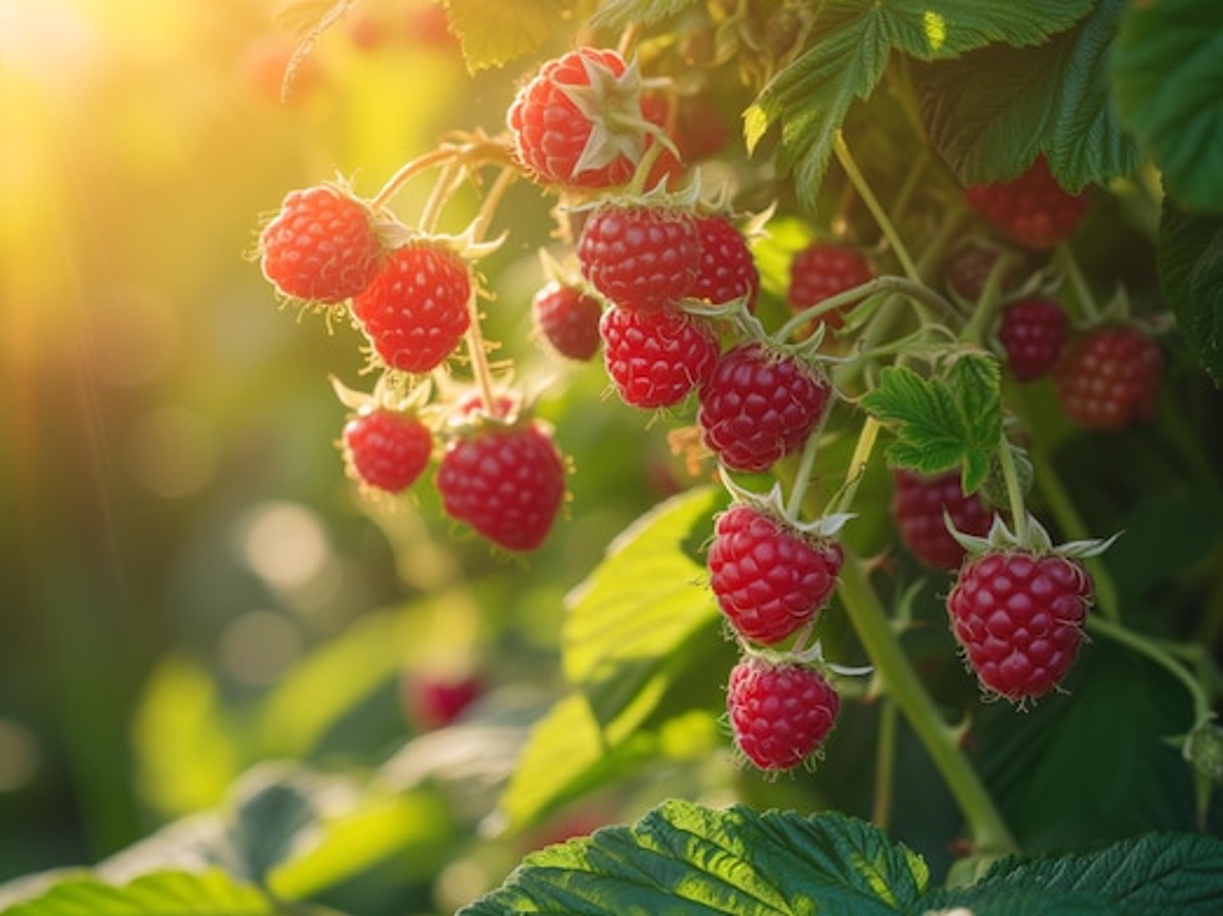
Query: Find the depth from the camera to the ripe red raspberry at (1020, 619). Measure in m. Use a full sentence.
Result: The ripe red raspberry at (1020, 619) has a depth from the camera of 0.384 meters.
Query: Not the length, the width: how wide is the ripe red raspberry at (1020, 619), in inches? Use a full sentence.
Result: A grasp on the ripe red raspberry at (1020, 619) requires a jaw opening of about 0.7 inches.
